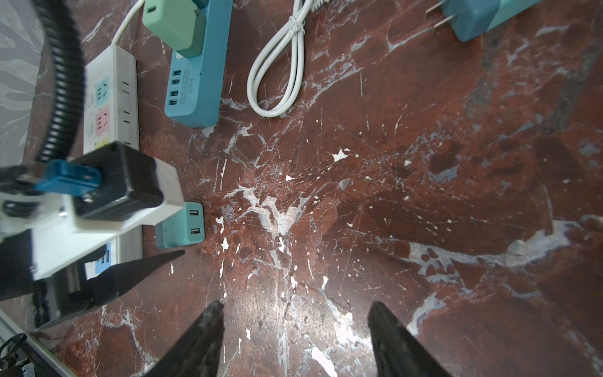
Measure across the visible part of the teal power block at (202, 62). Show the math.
Actual size ≈ 5.7 cm
Endpoints: (171, 58), (224, 65)
Size in pixels = √((224 - 171)² + (65 - 58)²) = 53 px
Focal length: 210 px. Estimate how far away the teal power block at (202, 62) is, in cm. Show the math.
Distance from the camera = focal length · actual size / size in pixels = 210 · 5.7 / 53 = 22.6 cm
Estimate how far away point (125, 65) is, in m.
0.30
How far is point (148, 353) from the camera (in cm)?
25.3
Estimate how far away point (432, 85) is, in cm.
15.9
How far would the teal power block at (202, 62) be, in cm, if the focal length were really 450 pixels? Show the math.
Distance from the camera = focal length · actual size / size in pixels = 450 · 5.7 / 53 = 48.4 cm
